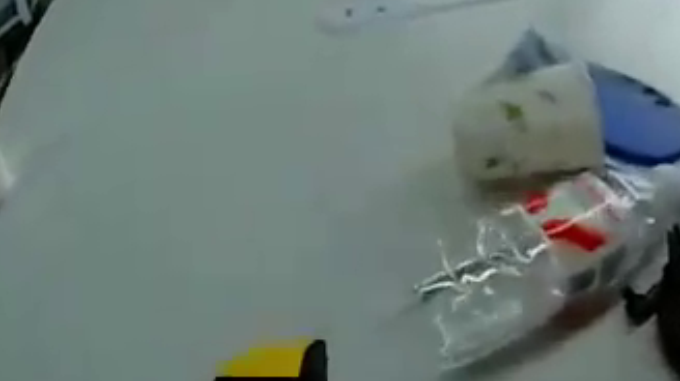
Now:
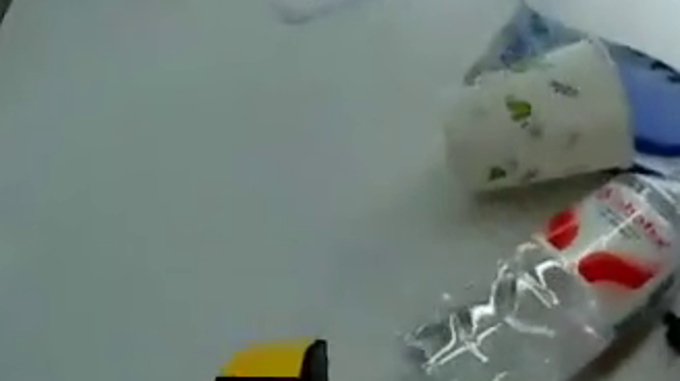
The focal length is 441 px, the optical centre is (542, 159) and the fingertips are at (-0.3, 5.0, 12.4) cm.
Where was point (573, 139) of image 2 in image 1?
[553, 137]
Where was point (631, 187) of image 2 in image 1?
[597, 177]
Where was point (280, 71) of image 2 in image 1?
[317, 76]
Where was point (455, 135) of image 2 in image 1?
[459, 131]
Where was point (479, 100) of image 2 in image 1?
[481, 103]
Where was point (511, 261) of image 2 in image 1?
[494, 230]
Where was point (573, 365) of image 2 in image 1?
[536, 311]
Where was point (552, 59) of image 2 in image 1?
[541, 74]
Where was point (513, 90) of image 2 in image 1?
[508, 96]
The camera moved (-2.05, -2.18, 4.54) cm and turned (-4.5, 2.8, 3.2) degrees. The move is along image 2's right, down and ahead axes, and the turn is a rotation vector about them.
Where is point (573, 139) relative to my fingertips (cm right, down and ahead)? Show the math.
In image 1: (553, 137)
Lens distortion: small
With the camera's turn undone = (553, 137) rotated by (4.5, -2.8, -3.2) degrees = (529, 102)
Disparity in x = 529 - 573 = -44 px
Pixels from centre = 529 - 542 = -13 px
Depth = (focal length * move right - pixels from centre * move ahead) / disparity = (441 * (-2.05) - (-13) * 4.54) / (-44) = (-904.05 - (-59.02)) / (-44) = -845.03 / (-44) = 19.2 cm
Right of the camera = (x - centre x) * depth / focal length = (573 - 542) * 19.2 / 441 = 1.3 cm
Down from the camera = (y - centre y) * depth / focal length = (139 - 159) * 19.2 / 441 = -0.9 cm
Offset = (right, down, depth) - fingertips = (1.3, -0.9, 19.2) - (-0.3, 5.0, 12.4) = (1.6, -5.9, 6.8) cm
If I closed now, would that point be between the fingertips? no
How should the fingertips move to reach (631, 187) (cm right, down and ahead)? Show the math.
In image 1: (597, 177)
Lens distortion: small
With the camera's turn undone = (597, 177) rotated by (4.5, -2.8, -3.2) degrees = (575, 140)
Disparity in x = 575 - 631 = -56 px
Pixels from centre = 575 - 542 = 33 px
Depth = (focal length * move right - pixels from centre * move ahead) / disparity = (441 * (-2.05) - 33 * 4.54) / (-56) = (-904.05 - 149.82) / (-56) = -1053.87 / (-56) = 18.8 cm
Right of the camera = (x - centre x) * depth / focal length = (631 - 542) * 18.8 / 441 = 3.8 cm
Down from the camera = (y - centre y) * depth / focal length = (187 - 159) * 18.8 / 441 = 1.2 cm
Offset = (right, down, depth) - fingertips = (3.8, 1.2, 18.8) - (-0.3, 5.0, 12.4) = (4.1, -3.8, 6.4) cm
If I closed now, would that point be between the fingertips? no
